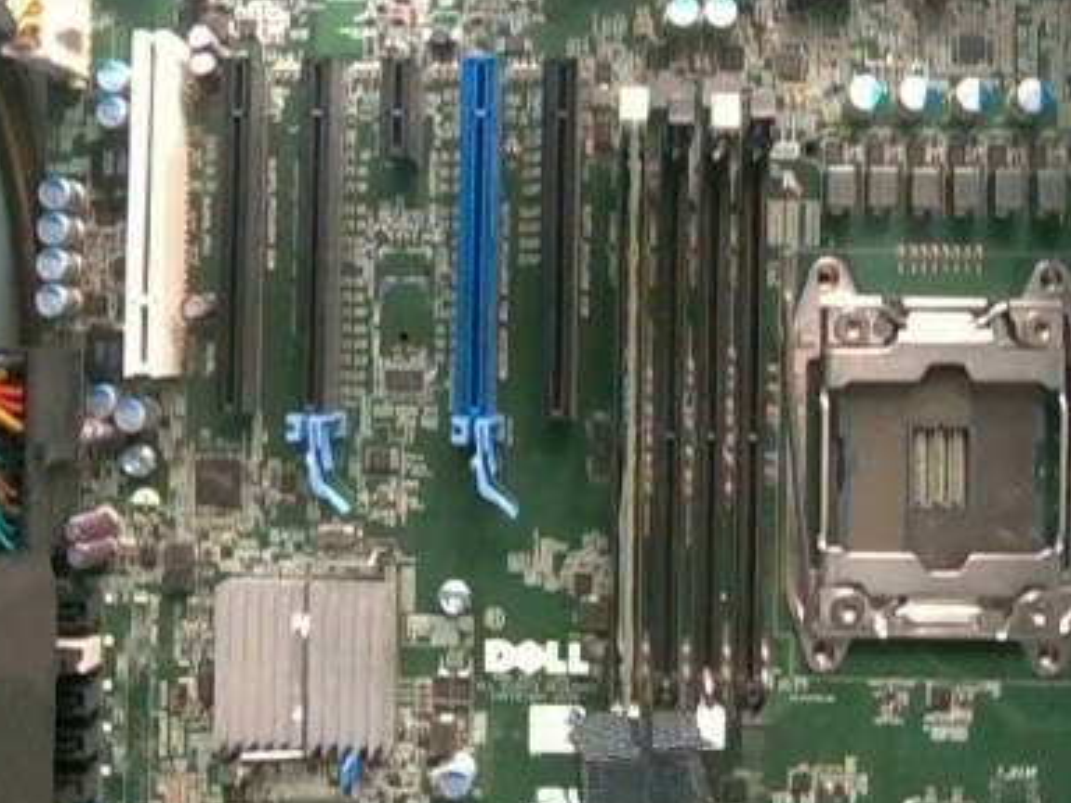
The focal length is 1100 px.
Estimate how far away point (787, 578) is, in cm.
27.9
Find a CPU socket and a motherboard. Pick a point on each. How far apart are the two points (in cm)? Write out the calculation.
CPU socket: pixel (930, 494), depth ≈ 27.8 cm
Motherboard: pixel (707, 319), depth ≈ 28.2 cm
Difference in the image plane ≈ 7.2 cm
Depth difference = 28.2 − 27.8 = 0.4 cm
Straight-line distance = √(difference in the image plane² + depth difference²) = √(7.2² + 0.4²) = 7.2 cm
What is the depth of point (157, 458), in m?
0.288
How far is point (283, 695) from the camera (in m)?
0.276
